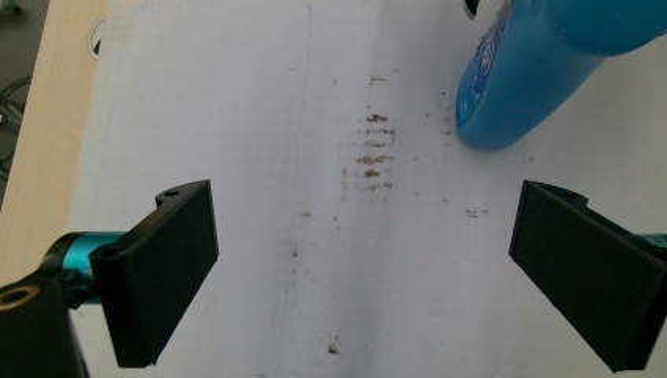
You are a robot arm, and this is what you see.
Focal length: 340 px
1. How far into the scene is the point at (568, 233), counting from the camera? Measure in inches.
about 3.2 inches
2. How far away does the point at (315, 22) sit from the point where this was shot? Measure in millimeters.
about 290 millimeters
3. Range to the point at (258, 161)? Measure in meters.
about 0.279 meters
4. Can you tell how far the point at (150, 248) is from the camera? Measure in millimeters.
about 71 millimeters
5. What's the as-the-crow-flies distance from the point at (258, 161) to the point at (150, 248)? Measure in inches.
about 8.4 inches
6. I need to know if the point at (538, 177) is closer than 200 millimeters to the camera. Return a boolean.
false
